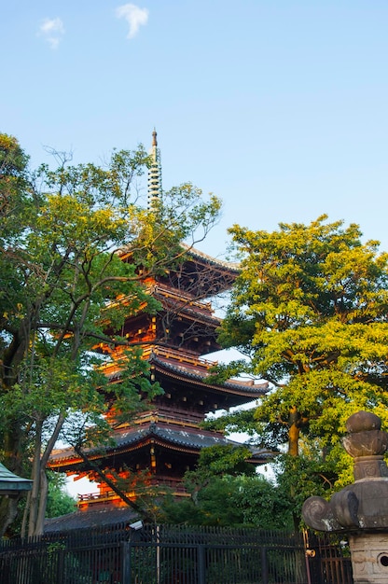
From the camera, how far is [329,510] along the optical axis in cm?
757

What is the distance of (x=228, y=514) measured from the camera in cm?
1664

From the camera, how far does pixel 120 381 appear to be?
2423cm

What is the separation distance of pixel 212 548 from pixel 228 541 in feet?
1.49

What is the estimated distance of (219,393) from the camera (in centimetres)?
2720

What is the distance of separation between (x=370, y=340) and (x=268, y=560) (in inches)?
258

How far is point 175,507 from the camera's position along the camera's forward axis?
17.8 meters

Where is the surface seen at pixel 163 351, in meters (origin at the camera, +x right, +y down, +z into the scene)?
(-1.30, 2.55, 25.62)

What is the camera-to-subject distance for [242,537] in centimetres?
1064

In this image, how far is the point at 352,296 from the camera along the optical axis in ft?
55.8

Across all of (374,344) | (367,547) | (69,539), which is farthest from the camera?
(374,344)

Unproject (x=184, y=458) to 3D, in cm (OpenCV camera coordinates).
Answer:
(-40, 675, 2416)

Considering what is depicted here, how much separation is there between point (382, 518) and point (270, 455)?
634 inches

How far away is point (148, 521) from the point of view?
19.3m

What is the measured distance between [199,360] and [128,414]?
837cm

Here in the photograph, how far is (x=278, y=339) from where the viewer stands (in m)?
15.7

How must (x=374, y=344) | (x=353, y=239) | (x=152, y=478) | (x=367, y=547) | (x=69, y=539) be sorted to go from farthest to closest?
(x=152, y=478)
(x=353, y=239)
(x=374, y=344)
(x=69, y=539)
(x=367, y=547)

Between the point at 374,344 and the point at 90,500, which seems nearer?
the point at 374,344

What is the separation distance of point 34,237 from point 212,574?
316 inches

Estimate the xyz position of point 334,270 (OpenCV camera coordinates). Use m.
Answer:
(3.95, -0.62, 16.77)

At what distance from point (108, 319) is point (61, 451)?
1101cm

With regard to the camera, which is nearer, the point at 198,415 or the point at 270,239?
the point at 270,239
